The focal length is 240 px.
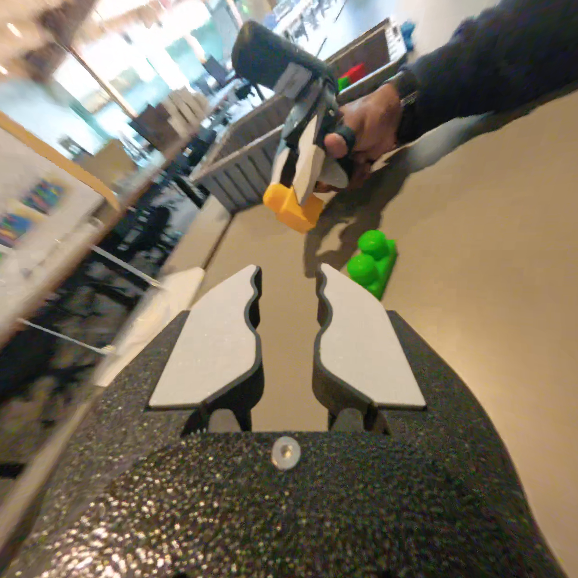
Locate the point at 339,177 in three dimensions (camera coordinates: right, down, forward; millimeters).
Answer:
(55, -121, 263)

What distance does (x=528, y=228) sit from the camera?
20.9 centimetres

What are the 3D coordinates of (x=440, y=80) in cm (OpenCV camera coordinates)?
(17.0, -23.4, 27.3)

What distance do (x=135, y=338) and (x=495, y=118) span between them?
0.62 m

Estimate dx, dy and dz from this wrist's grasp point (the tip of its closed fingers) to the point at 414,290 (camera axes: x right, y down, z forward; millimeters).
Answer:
(118, 13, 86)

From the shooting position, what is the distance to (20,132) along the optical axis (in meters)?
0.35

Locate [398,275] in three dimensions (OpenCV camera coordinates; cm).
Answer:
(11.1, -1.4, 24.7)

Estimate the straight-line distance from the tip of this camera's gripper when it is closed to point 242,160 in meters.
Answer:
0.40

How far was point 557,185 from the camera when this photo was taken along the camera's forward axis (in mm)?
218

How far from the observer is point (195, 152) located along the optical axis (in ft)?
7.91

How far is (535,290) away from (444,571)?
0.22 meters

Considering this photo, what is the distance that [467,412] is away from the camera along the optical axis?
0.06 meters

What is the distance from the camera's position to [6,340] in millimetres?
1212

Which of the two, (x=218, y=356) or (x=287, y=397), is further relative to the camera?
(x=287, y=397)

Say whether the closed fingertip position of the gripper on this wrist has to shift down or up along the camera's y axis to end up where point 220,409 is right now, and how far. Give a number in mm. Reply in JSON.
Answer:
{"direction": "down", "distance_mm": 41}

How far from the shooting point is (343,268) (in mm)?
290

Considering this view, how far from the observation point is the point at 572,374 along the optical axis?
14.7 centimetres

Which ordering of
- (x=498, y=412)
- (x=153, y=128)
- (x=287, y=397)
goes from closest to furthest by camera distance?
(x=498, y=412), (x=287, y=397), (x=153, y=128)

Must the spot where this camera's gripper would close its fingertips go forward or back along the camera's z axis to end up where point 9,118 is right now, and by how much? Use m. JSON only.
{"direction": "forward", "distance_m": 0.207}

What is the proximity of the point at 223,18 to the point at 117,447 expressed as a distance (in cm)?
717.4

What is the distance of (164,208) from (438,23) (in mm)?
2099

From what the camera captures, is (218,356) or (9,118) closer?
(218,356)

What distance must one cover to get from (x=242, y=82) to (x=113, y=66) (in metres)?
3.42

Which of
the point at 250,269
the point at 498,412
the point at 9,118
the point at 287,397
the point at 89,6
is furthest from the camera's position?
the point at 89,6

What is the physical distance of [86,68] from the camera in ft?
15.74

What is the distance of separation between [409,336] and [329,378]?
0.111ft

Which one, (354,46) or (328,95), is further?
(354,46)
